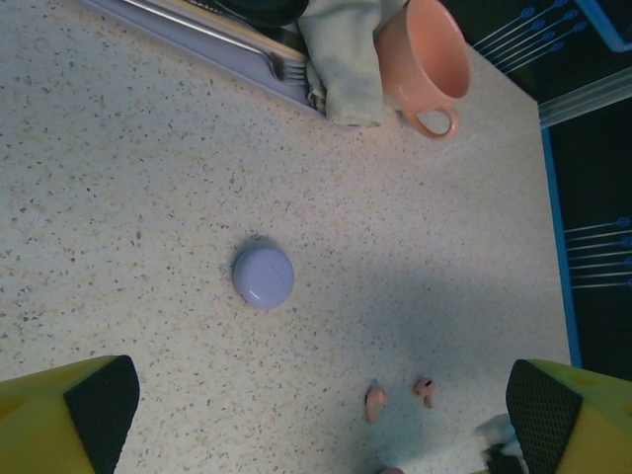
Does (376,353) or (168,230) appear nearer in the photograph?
(168,230)

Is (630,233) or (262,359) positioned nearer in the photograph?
(262,359)

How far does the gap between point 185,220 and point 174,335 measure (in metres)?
0.081

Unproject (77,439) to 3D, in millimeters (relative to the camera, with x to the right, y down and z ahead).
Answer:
(-46, 40, 74)

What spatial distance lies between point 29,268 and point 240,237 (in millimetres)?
137

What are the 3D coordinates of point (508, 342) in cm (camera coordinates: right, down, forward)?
(26.7, 14.7, 53.1)

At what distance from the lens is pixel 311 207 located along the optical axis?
0.356 meters

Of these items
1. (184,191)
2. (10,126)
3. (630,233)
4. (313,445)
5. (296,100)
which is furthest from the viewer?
(630,233)

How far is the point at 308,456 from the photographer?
0.306 metres

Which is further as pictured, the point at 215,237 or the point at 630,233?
the point at 630,233

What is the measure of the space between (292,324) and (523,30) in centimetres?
60.8

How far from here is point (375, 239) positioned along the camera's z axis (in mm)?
402

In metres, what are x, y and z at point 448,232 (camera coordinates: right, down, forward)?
(0.169, -0.005, 0.488)

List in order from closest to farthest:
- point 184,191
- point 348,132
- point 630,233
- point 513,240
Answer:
point 184,191
point 348,132
point 513,240
point 630,233

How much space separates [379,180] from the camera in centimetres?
42.3

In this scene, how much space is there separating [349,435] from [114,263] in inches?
9.48

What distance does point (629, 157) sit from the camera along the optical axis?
0.691 m

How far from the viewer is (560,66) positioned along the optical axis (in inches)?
27.07

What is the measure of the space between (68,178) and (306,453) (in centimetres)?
26.5

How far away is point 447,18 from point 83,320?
45.8 centimetres

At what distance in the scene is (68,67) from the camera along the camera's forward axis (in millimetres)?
249

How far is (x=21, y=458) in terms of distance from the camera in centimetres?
6.1

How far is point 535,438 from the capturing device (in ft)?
0.268
